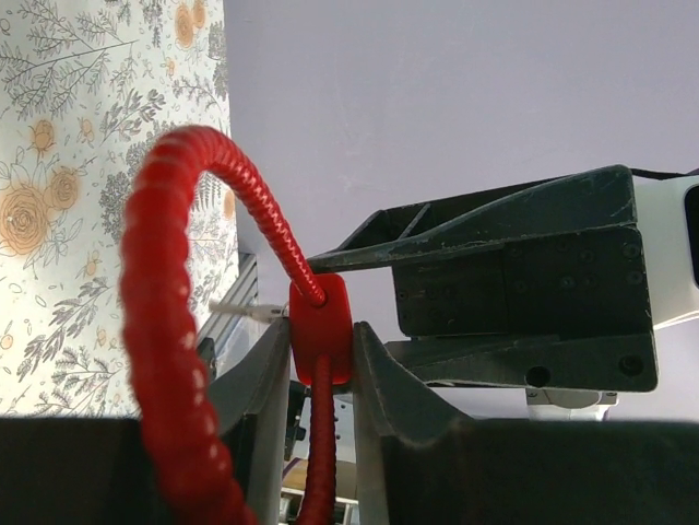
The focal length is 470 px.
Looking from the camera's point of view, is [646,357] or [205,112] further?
[205,112]

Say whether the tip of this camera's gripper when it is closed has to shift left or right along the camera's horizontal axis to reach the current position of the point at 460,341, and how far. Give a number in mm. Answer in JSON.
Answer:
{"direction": "right", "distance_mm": 53}

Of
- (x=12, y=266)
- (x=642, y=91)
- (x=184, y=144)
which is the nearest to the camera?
(x=184, y=144)

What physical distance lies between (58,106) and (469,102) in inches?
19.69

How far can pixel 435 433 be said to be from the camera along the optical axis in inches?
2.62

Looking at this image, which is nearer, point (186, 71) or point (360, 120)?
point (186, 71)

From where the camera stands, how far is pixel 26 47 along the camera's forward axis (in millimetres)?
274

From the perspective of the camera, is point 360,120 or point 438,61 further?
point 360,120

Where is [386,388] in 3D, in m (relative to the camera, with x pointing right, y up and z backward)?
(0.007, -0.024, -0.089)

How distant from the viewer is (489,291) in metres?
0.204

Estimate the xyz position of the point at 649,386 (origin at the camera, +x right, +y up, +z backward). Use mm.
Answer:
(107, -44, -171)

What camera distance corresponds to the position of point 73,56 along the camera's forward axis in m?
0.315

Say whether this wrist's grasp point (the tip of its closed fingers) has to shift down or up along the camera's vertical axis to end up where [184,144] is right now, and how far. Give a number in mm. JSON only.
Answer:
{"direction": "up", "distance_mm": 36}

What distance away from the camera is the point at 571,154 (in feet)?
2.149

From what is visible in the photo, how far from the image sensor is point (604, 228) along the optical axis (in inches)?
6.99

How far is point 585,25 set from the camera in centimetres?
58.2

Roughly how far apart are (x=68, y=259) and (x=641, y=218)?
349mm

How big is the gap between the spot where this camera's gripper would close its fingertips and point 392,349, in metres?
0.048

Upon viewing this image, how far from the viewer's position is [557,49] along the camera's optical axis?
0.598 metres

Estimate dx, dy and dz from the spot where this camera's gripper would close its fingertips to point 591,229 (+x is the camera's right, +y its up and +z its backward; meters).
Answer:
(0.098, 0.033, -0.028)

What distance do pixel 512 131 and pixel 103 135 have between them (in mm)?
513

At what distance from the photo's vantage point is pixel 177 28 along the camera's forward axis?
0.455 meters

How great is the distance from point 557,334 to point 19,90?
0.322m

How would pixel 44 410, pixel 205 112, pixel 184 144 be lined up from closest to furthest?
pixel 184 144 → pixel 44 410 → pixel 205 112

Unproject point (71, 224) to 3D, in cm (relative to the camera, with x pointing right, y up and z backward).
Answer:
(-20.1, 2.7, -33.0)

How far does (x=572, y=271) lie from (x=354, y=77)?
524 mm

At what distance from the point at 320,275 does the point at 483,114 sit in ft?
1.877
